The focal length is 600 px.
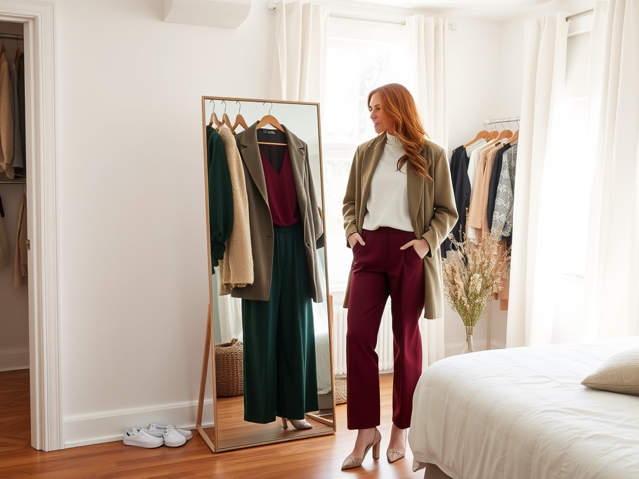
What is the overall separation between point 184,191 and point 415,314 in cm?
132

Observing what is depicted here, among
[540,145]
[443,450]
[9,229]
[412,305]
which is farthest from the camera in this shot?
[9,229]

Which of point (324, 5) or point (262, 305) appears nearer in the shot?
point (262, 305)

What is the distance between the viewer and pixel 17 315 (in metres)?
4.34

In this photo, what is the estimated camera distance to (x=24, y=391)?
3699 millimetres

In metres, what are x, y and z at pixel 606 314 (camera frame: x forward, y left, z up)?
(3.05, -1.47, -0.38)

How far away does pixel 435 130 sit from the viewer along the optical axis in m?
3.80

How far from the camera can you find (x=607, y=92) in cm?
308

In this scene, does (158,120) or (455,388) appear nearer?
(455,388)

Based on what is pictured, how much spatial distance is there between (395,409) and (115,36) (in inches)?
86.5

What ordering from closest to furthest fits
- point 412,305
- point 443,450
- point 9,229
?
point 443,450, point 412,305, point 9,229

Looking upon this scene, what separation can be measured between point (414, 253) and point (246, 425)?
1156 millimetres

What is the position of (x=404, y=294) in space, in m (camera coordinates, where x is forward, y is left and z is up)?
(2.55, -0.36, -0.23)

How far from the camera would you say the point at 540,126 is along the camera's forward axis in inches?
140

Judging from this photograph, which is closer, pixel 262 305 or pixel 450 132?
pixel 262 305

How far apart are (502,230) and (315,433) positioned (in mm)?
1764

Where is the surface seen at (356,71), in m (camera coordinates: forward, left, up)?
(3.86, -0.24, 1.09)

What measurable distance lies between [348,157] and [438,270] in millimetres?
1392

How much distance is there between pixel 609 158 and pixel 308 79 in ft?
5.47

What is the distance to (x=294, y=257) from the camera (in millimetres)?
2867

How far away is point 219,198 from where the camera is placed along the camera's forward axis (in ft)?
9.03

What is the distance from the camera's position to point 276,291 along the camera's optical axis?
284 centimetres

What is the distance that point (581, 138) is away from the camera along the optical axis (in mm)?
3662
